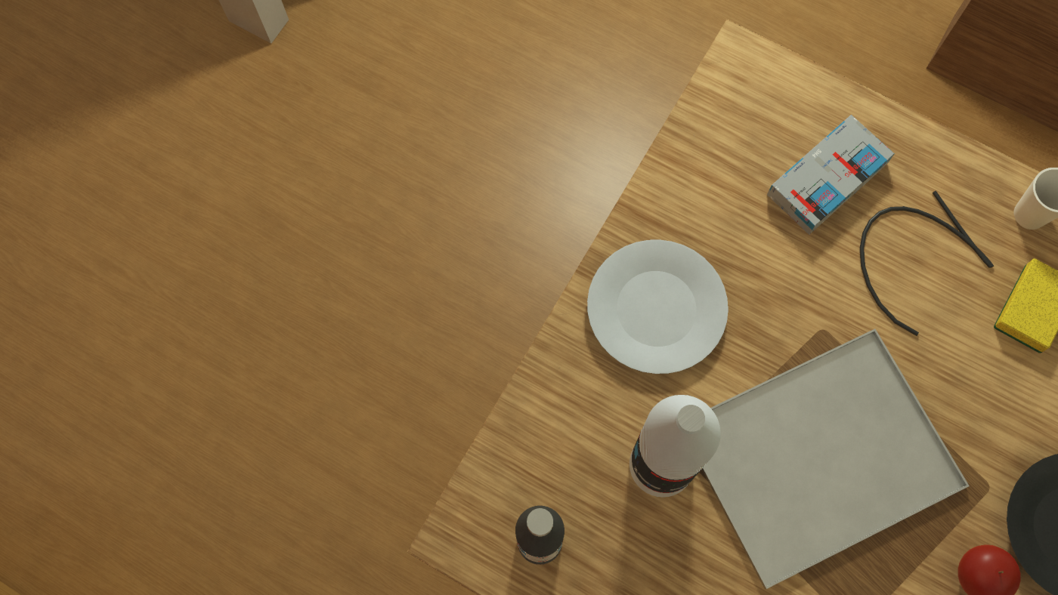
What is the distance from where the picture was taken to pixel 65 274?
2622mm

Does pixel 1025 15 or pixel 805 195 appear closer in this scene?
pixel 805 195

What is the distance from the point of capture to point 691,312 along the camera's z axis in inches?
62.40

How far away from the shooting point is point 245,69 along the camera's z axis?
2.784 metres

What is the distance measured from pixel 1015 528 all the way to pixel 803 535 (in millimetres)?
276

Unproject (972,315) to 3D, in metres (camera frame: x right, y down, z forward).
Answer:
(0.627, 0.025, 1.584)

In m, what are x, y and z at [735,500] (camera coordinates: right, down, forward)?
(0.277, 0.272, 1.504)

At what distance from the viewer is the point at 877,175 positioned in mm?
1651

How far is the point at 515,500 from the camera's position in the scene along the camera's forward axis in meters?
1.510

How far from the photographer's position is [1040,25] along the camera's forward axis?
7.982ft

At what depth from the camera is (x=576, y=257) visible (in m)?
2.625

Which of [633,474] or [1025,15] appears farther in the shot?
[1025,15]

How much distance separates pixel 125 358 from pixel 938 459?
71.21 inches

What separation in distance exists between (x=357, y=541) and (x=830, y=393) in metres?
1.245

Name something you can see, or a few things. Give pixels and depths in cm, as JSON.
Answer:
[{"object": "bottle", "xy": [539, 534], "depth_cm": 126.9}, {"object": "box", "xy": [830, 174], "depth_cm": 161.3}]

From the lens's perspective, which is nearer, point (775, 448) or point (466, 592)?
point (775, 448)

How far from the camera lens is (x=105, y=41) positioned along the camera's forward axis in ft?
9.222

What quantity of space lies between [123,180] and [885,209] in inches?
72.48
